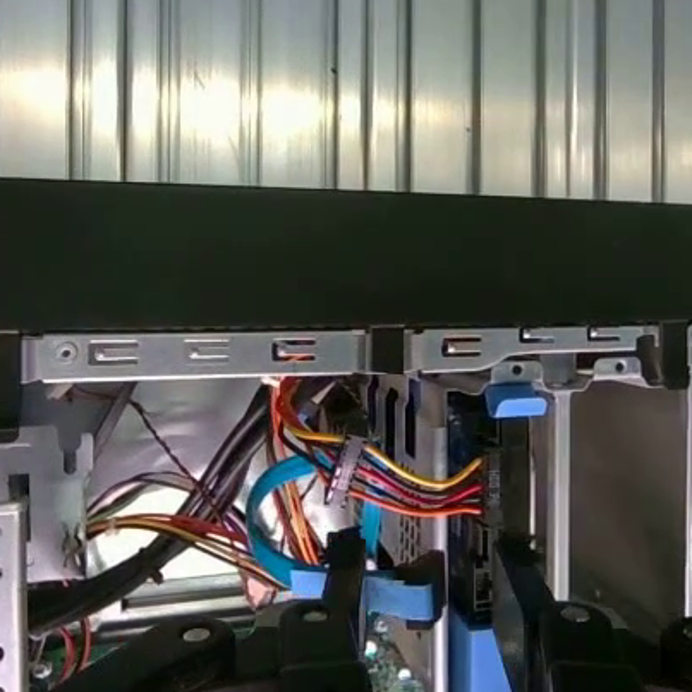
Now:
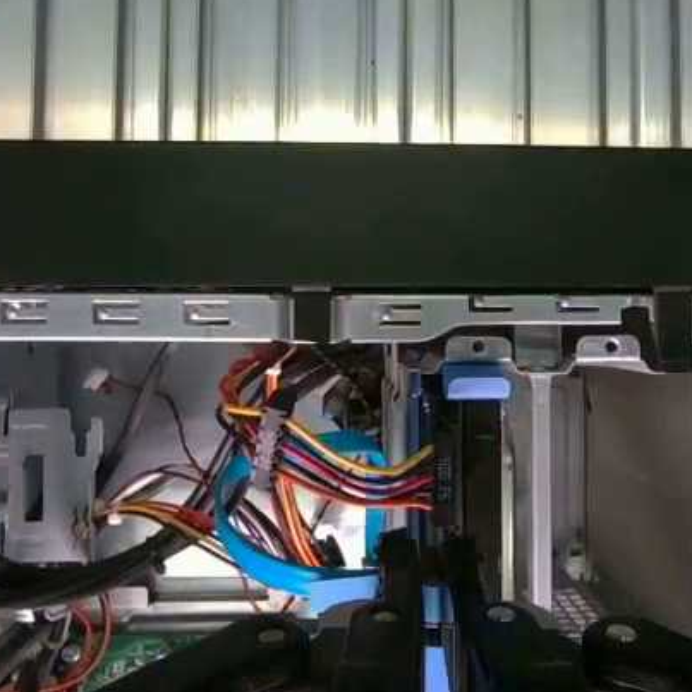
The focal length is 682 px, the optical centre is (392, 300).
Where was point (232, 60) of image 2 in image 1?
[196, 59]
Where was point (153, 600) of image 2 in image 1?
[125, 606]
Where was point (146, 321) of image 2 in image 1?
[236, 359]
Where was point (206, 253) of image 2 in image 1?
[297, 294]
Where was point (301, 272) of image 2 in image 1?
[383, 311]
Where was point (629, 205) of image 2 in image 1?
[647, 251]
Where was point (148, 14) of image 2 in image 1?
[105, 4]
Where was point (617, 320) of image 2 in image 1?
[632, 347]
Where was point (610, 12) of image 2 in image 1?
[550, 38]
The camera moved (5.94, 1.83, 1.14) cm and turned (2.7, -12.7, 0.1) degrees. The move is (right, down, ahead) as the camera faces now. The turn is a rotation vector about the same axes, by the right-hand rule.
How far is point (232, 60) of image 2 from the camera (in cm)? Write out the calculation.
In image 1: (196, 59)
Lens distortion: small
Corrected for the turn = (196, 59) rotated by (-2.7, 12.7, -0.1) degrees = (354, 103)
Parallax in x = 354 - 232 = 122 px
Pixels from centre = 354 - 392 = -38 px
Depth = (focal length × move right - pixels from centre × move ahead) / parallax = (682 × 5.94 - (-38) × 1.14) / 122 = (4051.08 - (-43.32)) / 122 = 4094.4 / 122 = 33.6 cm
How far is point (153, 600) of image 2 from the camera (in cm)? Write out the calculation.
In image 1: (125, 606)
Lens distortion: small
Corrected for the turn = (125, 606) rotated by (-2.7, 12.7, -0.1) degrees = (285, 626)
Parallax in x = 285 - 153 = 132 px
Pixels from centre = 285 - 392 = -107 px
Depth = (focal length × move right - pixels from centre × move ahead) / parallax = (682 × 5.94 - (-107) × 1.14) / 132 = (4051.08 - (-121.98)) / 132 = 4173.06 / 132 = 31.6 cm
